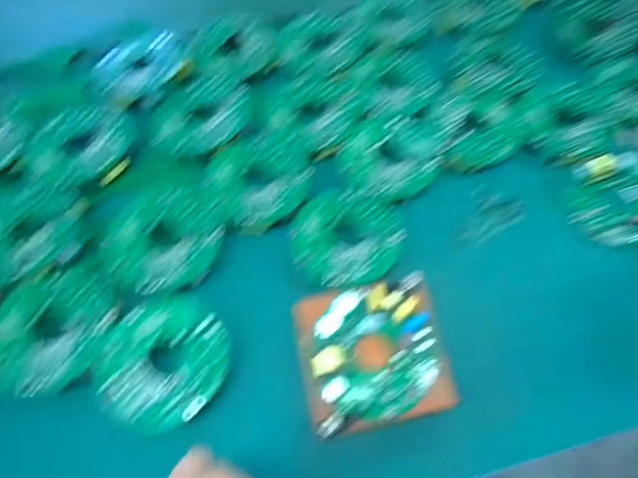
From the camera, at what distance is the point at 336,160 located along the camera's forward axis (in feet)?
0.930

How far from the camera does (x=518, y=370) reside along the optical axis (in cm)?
24.8

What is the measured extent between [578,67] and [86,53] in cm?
37.9

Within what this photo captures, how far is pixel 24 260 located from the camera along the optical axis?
25.5 centimetres

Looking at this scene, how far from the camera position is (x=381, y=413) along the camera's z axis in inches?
8.26

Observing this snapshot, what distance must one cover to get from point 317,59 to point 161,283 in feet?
0.644

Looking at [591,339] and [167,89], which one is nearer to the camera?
[591,339]

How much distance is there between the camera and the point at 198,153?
286 mm

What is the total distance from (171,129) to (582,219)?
282 millimetres

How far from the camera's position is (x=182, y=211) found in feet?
0.881

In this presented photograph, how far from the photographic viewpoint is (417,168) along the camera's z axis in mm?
278

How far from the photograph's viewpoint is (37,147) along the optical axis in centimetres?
28.7

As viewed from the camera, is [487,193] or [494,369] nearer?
[494,369]

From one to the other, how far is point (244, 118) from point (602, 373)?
0.279 metres

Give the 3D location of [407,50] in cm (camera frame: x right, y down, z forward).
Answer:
(6.8, -14.5, 32.2)

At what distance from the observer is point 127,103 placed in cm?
30.5

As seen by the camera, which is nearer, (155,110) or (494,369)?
(494,369)

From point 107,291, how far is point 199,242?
2.21 inches

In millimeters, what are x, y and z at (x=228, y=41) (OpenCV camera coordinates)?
(-68, -150, 326)

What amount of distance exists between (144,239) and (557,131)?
0.283 meters

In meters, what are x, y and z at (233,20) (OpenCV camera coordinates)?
(-0.066, -0.171, 0.337)
